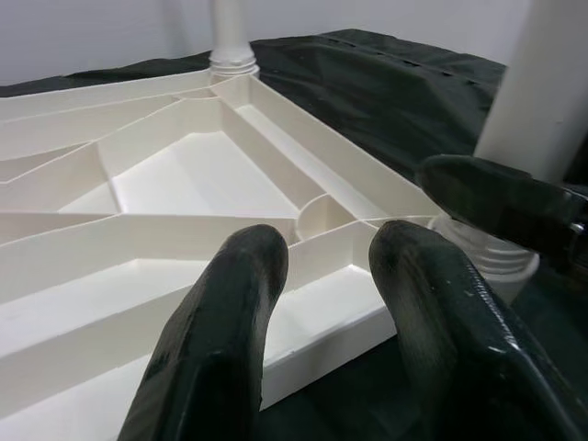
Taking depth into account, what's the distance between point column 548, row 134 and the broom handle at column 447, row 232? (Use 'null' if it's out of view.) null
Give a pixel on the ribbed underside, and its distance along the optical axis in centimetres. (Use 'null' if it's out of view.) column 185, row 175, 26.2 cm
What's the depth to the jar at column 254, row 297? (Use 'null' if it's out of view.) null
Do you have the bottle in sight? No.
